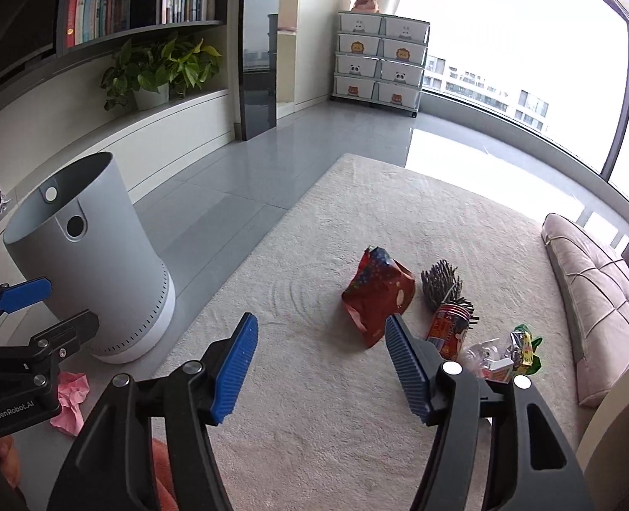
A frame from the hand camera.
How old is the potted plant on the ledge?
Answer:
Can't tell from the photo
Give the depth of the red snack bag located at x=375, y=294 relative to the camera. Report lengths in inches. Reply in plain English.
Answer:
15.8 inches, roughly.
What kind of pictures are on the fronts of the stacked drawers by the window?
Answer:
Cartoon animal faces
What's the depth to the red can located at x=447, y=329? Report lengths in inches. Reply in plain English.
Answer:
Roughly 13.0 inches.
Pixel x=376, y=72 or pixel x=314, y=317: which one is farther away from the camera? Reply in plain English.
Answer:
Farther: pixel x=376, y=72
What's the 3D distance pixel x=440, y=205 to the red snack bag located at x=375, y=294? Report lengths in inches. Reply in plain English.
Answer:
17.8 inches
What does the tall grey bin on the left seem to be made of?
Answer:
It looks like it's made of smooth plastic.
